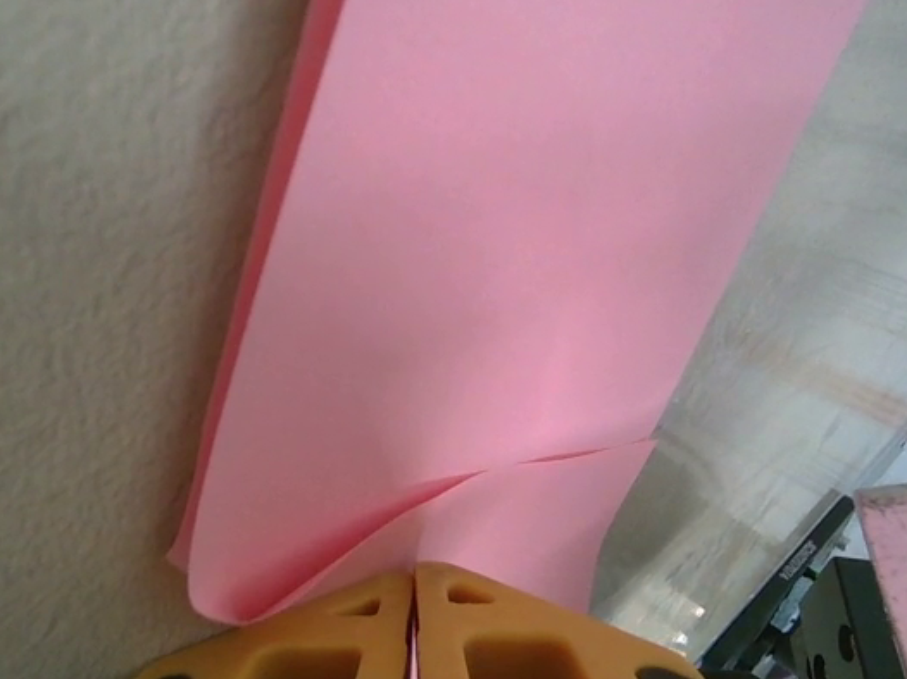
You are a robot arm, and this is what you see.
Query: Tell me how far the end effector's fingertips are from the pink sheet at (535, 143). Answer in a sentence.
Result: It's 62 mm.
